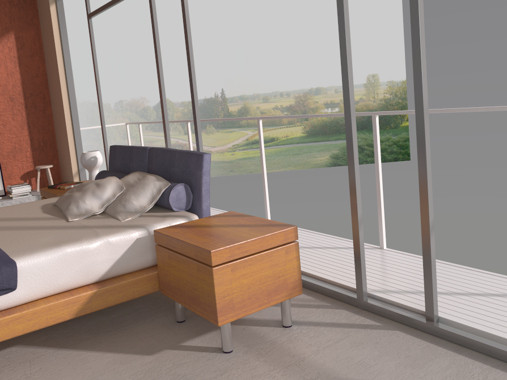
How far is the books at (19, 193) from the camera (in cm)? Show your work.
Edge pixels: (10, 195), (31, 190)
Real size ≈ 28.9 cm
Size in pixels = √((31 − 10)² + (195 − 190)²) = 22 px
Focal length ≈ 500 px
Depth = focal length × real size / size in pixels = 500 × 28.9 / 22 = 656.8 cm
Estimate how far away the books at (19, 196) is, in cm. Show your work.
Edge pixels: (10, 198), (32, 195)
Real size ≈ 28.9 cm
Size in pixels = √((32 − 10)² + (198 − 195)²) = 22 px
Depth = focal length × real size / size in pixels = 500 × 28.9 / 22 = 656.8 cm
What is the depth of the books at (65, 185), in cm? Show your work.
Edge pixels: (47, 187), (83, 181)
Real size ≈ 37.0 cm
Size in pixels = √((83 − 47)² + (187 − 181)²) = 36 px
Depth = focal length × real size / size in pixels = 500 × 37.0 / 36 = 513.9 cm
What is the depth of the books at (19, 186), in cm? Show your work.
Edge pixels: (6, 189), (30, 185)
Real size ≈ 32.4 cm
Size in pixels = √((30 − 6)² + (189 − 185)²) = 24 px
Depth = focal length × real size / size in pixels = 500 × 32.4 / 24 = 675.0 cm
